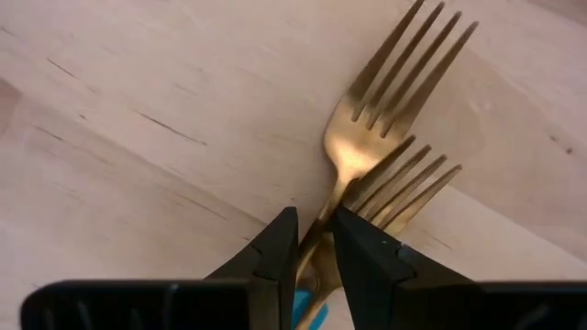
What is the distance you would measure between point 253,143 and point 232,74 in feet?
0.083

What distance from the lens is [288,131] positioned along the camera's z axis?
10.7 cm

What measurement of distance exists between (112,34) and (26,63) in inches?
1.27

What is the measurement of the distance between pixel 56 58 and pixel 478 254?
0.558 feet

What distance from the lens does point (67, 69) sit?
0.342 feet

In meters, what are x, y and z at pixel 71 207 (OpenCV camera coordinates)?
(-0.081, 0.015, 0.108)

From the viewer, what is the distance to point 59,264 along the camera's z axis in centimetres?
11.0

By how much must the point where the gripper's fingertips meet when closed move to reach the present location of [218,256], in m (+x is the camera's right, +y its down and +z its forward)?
(-0.037, 0.015, 0.001)

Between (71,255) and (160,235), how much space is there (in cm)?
3.5

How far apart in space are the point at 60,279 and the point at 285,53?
118 mm

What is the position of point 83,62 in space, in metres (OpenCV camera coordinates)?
(-0.073, -0.037, 0.104)

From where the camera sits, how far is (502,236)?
0.365 feet

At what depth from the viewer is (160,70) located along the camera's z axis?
0.105m

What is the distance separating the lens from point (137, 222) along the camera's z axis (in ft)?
0.357

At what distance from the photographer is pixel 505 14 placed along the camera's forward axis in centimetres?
10.5

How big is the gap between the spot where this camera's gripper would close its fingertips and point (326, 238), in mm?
9

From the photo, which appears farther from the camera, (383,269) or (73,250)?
(73,250)

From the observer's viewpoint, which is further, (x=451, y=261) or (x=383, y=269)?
(x=451, y=261)

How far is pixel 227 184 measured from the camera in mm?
108

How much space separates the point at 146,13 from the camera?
0.103 metres

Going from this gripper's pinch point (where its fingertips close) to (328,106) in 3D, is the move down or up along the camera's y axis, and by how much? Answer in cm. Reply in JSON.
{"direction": "up", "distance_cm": 4.0}

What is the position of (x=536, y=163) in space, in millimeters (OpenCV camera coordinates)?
(91, -1, 109)

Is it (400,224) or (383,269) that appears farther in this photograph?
(400,224)

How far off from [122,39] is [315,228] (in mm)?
96

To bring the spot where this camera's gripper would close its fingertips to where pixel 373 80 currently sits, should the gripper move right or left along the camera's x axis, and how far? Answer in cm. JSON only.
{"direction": "right", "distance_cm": 1.9}
